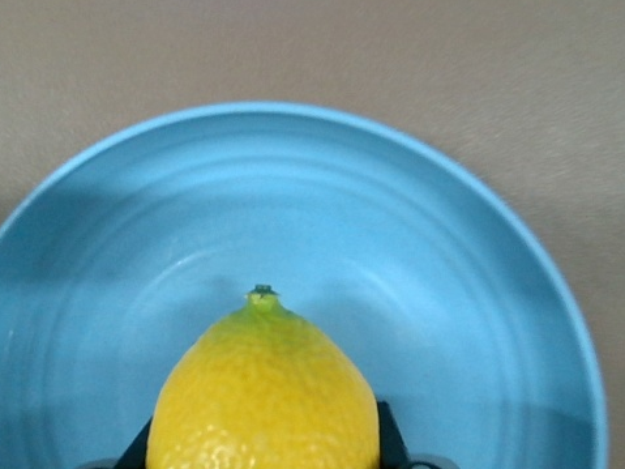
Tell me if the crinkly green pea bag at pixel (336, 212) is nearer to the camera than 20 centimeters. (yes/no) There isn't a crinkly green pea bag in this view.
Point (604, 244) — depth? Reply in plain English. Around 16.0 centimeters.
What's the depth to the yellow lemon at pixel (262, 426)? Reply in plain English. Close to 10.4 centimeters.
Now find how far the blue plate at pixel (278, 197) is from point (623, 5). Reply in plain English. Straight line: 12.0 centimeters.
